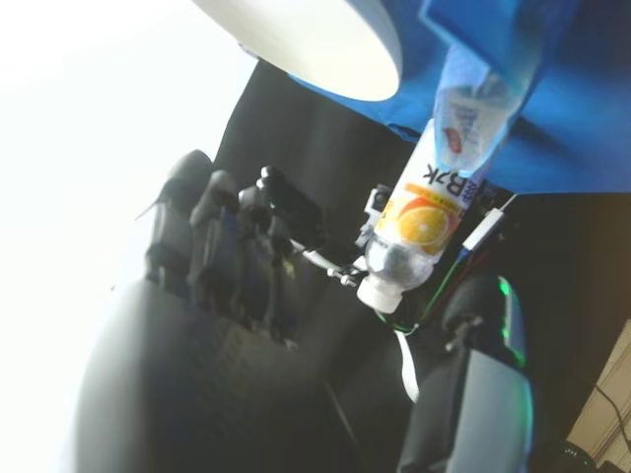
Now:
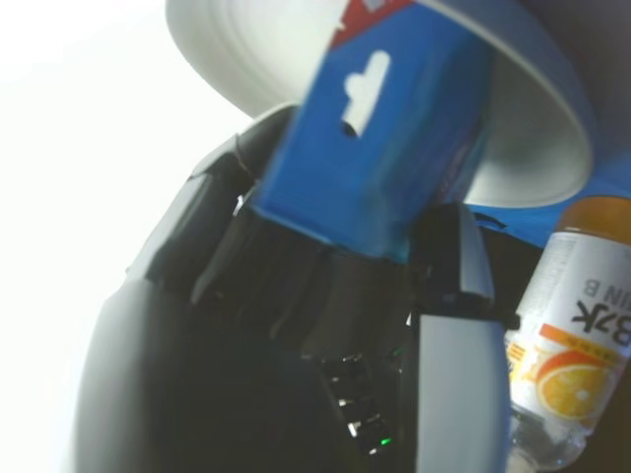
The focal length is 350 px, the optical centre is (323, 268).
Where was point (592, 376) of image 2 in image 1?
[431, 215]
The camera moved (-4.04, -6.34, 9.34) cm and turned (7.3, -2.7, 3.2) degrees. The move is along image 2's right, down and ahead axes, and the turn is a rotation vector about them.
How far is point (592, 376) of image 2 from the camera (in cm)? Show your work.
In image 1: (431, 215)
Lens distortion: too large to triangulate
Depth by eye ≈ 15.8 cm
